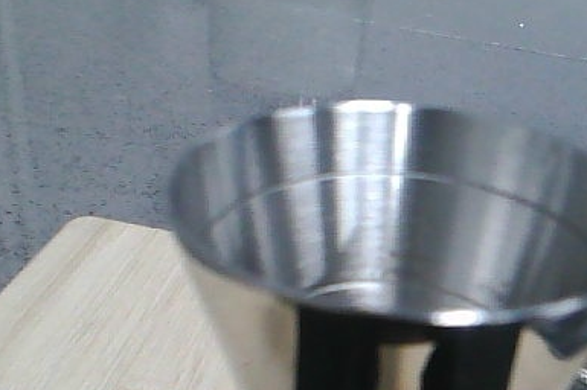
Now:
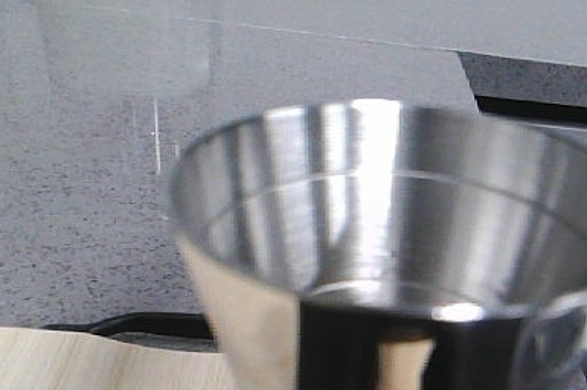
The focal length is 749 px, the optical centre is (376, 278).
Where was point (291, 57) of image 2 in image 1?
[449, 58]
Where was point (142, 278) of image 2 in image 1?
hidden
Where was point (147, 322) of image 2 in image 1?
hidden
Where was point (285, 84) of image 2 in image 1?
[445, 80]
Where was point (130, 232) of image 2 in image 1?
hidden
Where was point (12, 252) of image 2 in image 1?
hidden
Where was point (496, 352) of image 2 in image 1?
on the gripper
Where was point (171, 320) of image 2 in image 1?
hidden
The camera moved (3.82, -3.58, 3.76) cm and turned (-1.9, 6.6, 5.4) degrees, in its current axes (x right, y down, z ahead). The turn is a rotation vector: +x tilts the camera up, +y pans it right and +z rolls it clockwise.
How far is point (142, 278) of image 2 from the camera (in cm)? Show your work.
Same point in image 1: hidden, so can't triangulate
Estimated depth ≈ 34.3 cm
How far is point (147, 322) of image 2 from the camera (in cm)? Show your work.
Same point in image 1: hidden, so can't triangulate
Estimated depth ≈ 30.3 cm
